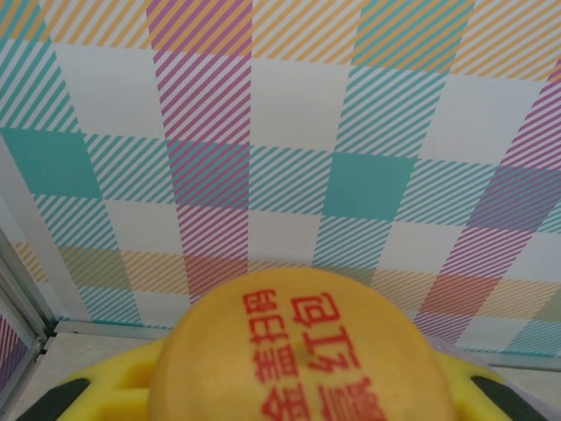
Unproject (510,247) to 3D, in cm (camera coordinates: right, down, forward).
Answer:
(29.8, 4.6, 43.3)

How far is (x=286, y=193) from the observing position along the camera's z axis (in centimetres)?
39.4

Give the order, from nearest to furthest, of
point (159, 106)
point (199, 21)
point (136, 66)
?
point (199, 21) < point (136, 66) < point (159, 106)

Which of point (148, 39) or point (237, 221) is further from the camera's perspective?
point (237, 221)

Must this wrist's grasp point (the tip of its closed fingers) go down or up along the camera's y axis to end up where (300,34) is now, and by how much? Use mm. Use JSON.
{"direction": "up", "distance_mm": 184}

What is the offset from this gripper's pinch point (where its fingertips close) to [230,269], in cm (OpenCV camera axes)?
(-6.4, 4.6, 38.9)

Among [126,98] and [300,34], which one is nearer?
[300,34]

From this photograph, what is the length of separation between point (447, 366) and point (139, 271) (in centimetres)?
48.2

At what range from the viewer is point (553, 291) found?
482 millimetres

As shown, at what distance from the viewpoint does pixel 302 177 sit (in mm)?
379

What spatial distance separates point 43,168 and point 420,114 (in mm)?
408

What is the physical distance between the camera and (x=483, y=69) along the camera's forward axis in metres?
0.30

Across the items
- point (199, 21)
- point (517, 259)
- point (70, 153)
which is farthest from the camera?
point (517, 259)

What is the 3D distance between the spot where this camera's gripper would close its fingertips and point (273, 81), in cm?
26.9

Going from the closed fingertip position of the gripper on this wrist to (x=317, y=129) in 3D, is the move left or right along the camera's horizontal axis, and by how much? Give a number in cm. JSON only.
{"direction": "right", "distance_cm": 4.1}

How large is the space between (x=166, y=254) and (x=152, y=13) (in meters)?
0.29

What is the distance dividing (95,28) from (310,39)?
18.4cm

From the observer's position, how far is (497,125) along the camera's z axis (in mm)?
330

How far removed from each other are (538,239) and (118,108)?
50.6 cm

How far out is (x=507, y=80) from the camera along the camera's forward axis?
303mm

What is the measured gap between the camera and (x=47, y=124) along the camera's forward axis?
35.0cm

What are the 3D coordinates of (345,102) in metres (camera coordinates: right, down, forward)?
(0.066, -0.103, 0.323)

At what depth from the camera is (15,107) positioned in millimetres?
339

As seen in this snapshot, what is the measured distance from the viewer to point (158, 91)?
12.73 inches

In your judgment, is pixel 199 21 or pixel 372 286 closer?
pixel 199 21

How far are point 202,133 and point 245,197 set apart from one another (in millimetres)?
90

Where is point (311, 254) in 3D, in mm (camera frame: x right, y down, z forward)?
(48, 57, 455)
